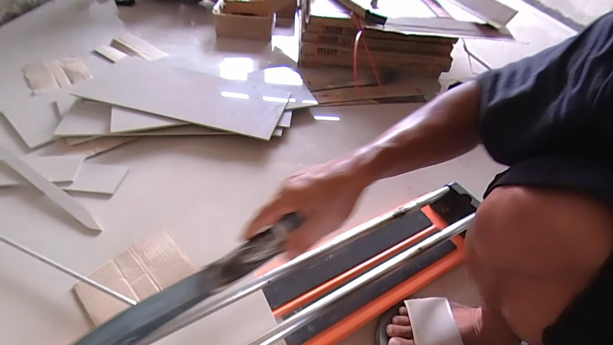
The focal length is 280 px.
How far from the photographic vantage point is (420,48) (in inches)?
45.28

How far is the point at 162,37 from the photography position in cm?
137.1

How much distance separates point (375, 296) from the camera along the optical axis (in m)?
0.52

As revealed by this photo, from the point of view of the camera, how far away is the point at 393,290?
52.7 centimetres

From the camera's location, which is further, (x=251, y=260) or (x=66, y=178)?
(x=66, y=178)

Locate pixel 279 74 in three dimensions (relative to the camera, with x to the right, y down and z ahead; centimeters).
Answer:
(-9.9, -36.0, 104.6)

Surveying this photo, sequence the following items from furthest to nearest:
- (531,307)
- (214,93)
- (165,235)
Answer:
(214,93) > (165,235) > (531,307)

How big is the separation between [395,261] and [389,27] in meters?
0.87

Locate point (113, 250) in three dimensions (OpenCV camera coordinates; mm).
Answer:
(-385, 155, 565)

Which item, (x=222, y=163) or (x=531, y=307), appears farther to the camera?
(x=222, y=163)

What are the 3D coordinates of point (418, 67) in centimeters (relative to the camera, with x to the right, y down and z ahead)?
(45.3, -42.4, 114.4)

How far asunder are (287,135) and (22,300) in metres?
0.66

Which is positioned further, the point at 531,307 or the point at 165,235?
the point at 165,235

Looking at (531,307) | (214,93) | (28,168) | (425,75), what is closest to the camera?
(531,307)

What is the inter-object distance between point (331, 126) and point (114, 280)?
707 mm

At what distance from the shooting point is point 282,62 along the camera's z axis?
140.6 cm

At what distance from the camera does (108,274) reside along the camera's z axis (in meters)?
0.53

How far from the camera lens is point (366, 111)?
39.56 inches

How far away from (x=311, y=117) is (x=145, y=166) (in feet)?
1.69

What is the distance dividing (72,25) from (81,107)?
1.03 m

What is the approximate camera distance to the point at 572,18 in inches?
70.74

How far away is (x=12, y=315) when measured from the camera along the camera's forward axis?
48.4cm

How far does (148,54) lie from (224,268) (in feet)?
3.97
